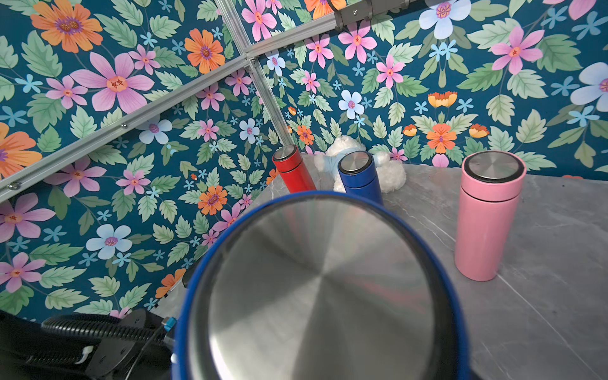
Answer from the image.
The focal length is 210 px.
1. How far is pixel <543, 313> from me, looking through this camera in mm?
Roughly 316 mm.
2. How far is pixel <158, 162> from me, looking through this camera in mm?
Roughly 613 mm.
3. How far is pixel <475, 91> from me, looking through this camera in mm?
Roughly 456 mm.
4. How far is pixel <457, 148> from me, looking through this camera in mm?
Roughly 551 mm.
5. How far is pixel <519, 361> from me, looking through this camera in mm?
Roughly 291 mm.
